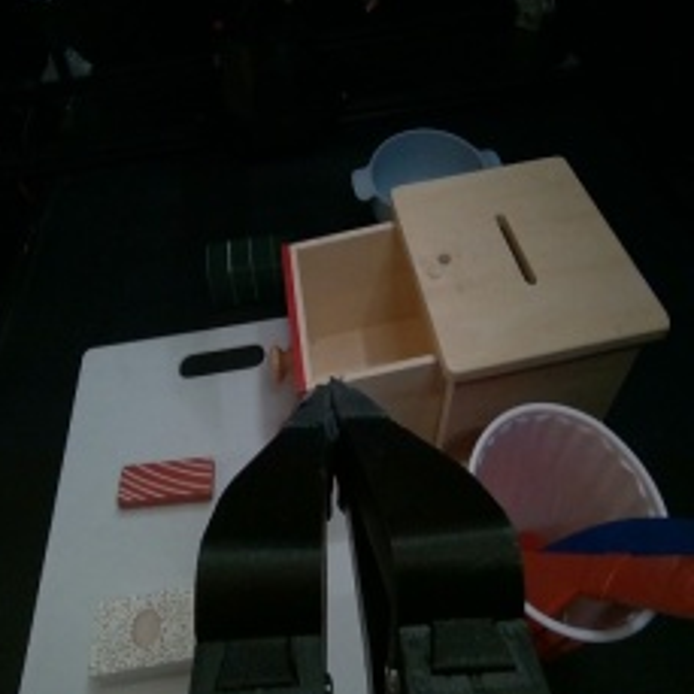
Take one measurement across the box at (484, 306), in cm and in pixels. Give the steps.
Actual size ≈ 23.7 cm
Opposite edges: (295, 361), (633, 263)
Size in the image = √((633 − 295)² + (361 − 263)²) = 352 px
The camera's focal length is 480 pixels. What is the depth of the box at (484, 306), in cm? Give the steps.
Distance = focal length × actual size / size in the image = 480 × 23.7 / 352 = 32.3 cm
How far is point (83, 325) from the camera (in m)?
0.489
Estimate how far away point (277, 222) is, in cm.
55.6
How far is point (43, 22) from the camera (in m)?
0.721
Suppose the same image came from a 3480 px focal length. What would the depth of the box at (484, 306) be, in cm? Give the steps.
Distance = focal length × actual size / size in the image = 3480 × 23.7 / 352 = 234.3 cm
